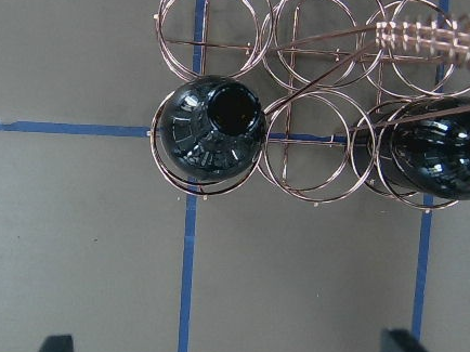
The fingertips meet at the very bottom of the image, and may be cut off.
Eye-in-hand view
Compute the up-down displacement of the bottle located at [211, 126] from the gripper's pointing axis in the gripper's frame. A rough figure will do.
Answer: 7 cm up
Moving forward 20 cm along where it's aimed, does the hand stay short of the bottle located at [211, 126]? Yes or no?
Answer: no
